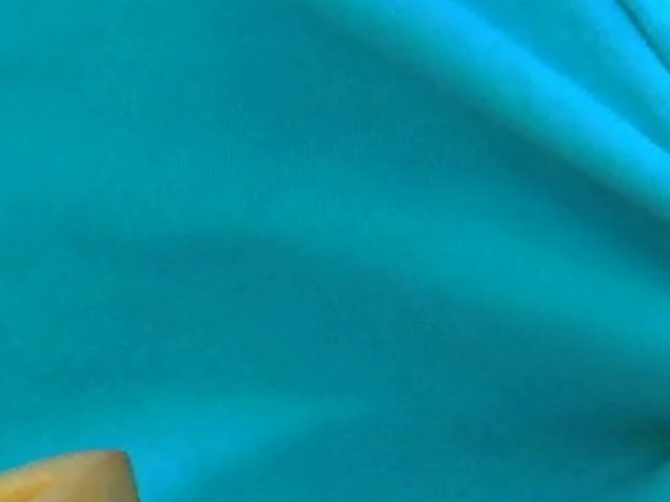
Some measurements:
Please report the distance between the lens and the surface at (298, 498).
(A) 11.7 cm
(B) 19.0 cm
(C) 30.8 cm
(A) 11.7 cm
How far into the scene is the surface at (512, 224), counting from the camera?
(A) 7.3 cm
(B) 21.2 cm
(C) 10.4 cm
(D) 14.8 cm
(C) 10.4 cm
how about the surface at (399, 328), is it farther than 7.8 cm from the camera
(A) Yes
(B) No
(A) Yes
